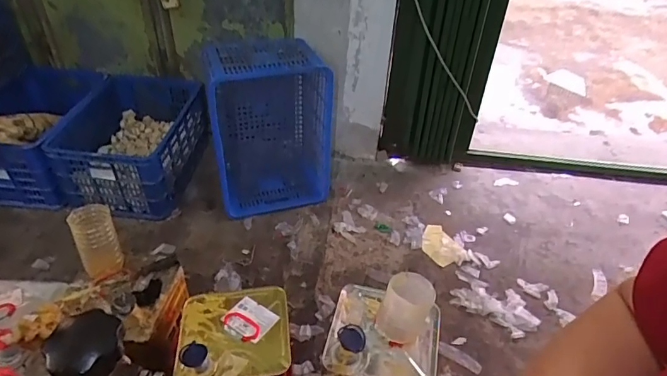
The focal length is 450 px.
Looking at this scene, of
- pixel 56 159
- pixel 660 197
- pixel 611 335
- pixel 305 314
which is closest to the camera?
pixel 611 335

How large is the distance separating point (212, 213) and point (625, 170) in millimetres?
2135

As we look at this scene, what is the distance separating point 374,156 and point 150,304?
137.9 cm

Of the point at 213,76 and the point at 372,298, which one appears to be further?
the point at 213,76

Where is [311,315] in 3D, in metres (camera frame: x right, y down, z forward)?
(-0.072, 0.409, 1.443)

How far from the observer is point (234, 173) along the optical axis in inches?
73.75

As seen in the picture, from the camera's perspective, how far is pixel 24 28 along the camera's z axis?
188.9 centimetres

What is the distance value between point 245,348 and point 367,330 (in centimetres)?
27.8

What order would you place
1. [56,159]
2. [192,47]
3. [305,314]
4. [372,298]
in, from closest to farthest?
[372,298]
[305,314]
[56,159]
[192,47]

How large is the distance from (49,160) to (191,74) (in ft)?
2.115

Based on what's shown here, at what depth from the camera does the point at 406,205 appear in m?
1.945

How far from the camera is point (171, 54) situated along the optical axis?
190.1cm

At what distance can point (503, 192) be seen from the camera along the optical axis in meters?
2.130

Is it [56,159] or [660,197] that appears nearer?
[56,159]

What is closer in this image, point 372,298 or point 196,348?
point 196,348

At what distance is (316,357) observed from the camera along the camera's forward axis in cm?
136.1

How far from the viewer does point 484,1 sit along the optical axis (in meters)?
2.564

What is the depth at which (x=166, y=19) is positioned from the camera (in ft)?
5.863

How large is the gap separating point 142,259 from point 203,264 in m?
0.416

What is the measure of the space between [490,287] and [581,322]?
4.594 feet

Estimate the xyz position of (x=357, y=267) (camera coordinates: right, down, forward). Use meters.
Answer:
(0.087, 0.286, 1.617)

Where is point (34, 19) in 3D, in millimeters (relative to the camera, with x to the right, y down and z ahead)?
(-1246, -702, 1877)

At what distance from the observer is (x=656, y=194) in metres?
2.312
